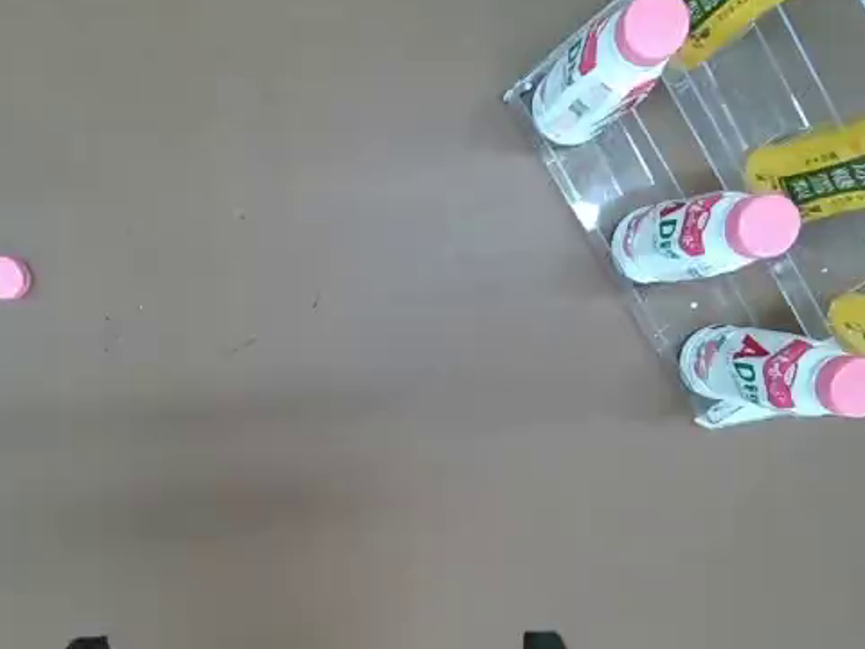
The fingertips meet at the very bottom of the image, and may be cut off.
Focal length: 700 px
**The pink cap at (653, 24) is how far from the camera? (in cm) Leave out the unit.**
41.4

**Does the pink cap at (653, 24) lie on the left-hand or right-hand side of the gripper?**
right

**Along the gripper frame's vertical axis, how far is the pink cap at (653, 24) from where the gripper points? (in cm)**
24.5 up

